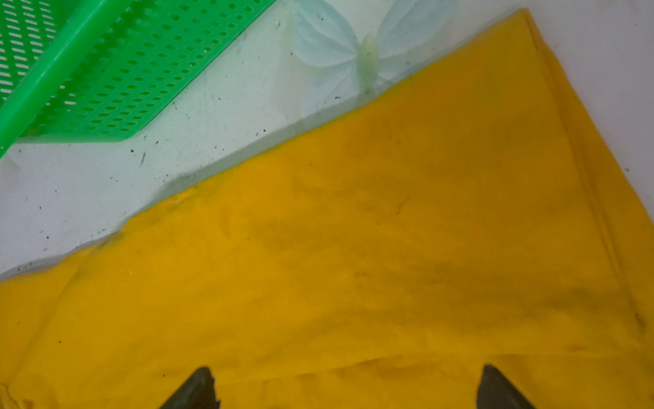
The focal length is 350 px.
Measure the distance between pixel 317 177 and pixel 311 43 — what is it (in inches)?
3.19

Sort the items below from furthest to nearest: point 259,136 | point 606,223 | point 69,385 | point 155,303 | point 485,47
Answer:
point 69,385, point 155,303, point 259,136, point 485,47, point 606,223

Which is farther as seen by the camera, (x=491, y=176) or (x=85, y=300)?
(x=85, y=300)

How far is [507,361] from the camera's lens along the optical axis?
15.6 centimetres

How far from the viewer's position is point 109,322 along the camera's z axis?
0.263 m

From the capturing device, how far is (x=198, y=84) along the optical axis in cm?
25.2

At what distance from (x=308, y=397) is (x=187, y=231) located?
0.117 m

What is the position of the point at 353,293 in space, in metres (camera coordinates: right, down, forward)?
(0.015, 0.044, 0.185)

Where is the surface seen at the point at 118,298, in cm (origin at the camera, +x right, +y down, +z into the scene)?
(-14.5, 6.0, 25.5)

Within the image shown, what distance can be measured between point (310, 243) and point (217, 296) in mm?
74

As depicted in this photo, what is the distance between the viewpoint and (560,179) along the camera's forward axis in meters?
0.144

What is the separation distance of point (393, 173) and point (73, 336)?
0.265 metres

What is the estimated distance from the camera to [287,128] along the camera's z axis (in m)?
0.217

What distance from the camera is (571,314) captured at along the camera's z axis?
0.460 feet

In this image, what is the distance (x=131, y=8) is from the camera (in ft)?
0.537

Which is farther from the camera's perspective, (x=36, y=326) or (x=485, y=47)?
(x=36, y=326)

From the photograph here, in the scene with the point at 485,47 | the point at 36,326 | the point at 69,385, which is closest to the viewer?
the point at 485,47

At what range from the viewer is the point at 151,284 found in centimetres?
24.5

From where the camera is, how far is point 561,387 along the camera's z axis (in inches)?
5.78

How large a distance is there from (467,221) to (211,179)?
14.8cm

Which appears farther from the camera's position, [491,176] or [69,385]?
[69,385]

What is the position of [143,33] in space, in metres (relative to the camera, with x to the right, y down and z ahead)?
(-0.094, -0.082, 0.181)
